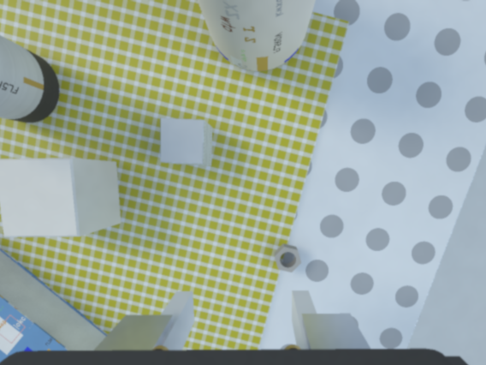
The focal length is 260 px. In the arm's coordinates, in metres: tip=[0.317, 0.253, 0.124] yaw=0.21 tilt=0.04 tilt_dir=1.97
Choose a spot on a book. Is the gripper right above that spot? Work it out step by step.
Book: at (28, 313)
Going straight down, the gripper lands at: (252, 246)
Gap right in the image ≈ -0.171 m
Gap up in the image ≈ -0.041 m
Image right, in the arm's axes = (cos(yaw), sin(yaw)) = (cos(0.21), sin(0.21)) = (0.978, 0.208)
Image up, in the arm's axes = (-sin(yaw), cos(yaw)) = (-0.208, 0.978)
Move = gap right · image right + gap up · image up = -0.171 · (0.978, 0.208) + (-0.041) · (-0.208, 0.978) = (-0.159, -0.076) m
Target = tip + move = (0.317, 0.253) + (-0.159, -0.076) = (0.158, 0.177) m
Distance to move = √((-0.159)² + (-0.076)²) = 0.176 m
Lined up (within 0.02 m)? 0.176 ≥ 0.02, so no
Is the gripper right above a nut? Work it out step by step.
Nut: at (290, 265)
Going straight down, the gripper lands at: (252, 246)
Gap right in the image ≈ 0.031 m
Gap up in the image ≈ -0.014 m
Image right, in the arm's axes = (cos(yaw), sin(yaw)) = (cos(0.21), sin(0.21)) = (0.978, 0.208)
Image up, in the arm's axes = (-sin(yaw), cos(yaw)) = (-0.208, 0.978)
Move = gap right · image right + gap up · image up = 0.031 · (0.978, 0.208) + (-0.014) · (-0.208, 0.978) = (0.033, -0.007) m
Target = tip + move = (0.317, 0.253) + (0.033, -0.007) = (0.350, 0.246) m
Distance to move = √(0.033² + (-0.007)²) = 0.034 m
Lined up (within 0.02 m)? 0.034 ≥ 0.02, so no
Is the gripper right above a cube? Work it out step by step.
Cube: at (186, 141)
Going straight down, the gripper lands at: (252, 246)
Gap right in the image ≈ -0.043 m
Gap up in the image ≈ 0.083 m
Image right, in the arm's axes = (cos(yaw), sin(yaw)) = (cos(0.21), sin(0.21)) = (0.978, 0.208)
Image up, in the arm's axes = (-sin(yaw), cos(yaw)) = (-0.208, 0.978)
Move = gap right · image right + gap up · image up = -0.043 · (0.978, 0.208) + 0.083 · (-0.208, 0.978) = (-0.059, 0.072) m
Target = tip + move = (0.317, 0.253) + (-0.059, 0.072) = (0.258, 0.325) m
Distance to move = √((-0.059)² + 0.072²) = 0.093 m
Lined up (within 0.02 m)? 0.093 ≥ 0.02, so no
